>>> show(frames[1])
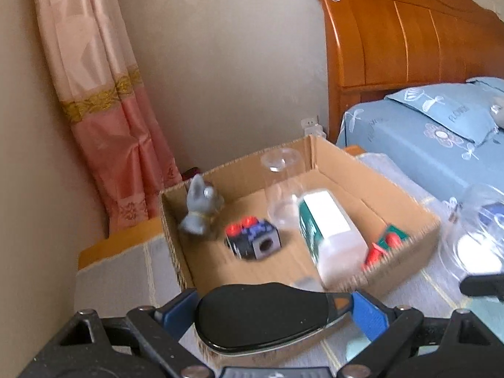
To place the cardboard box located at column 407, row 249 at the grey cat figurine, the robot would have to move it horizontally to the left in the image.
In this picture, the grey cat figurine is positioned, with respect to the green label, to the left.
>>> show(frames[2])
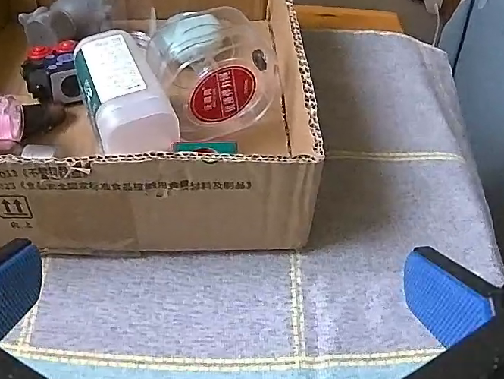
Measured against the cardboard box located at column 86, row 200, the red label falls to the right in the image.
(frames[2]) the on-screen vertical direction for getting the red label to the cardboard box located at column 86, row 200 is down
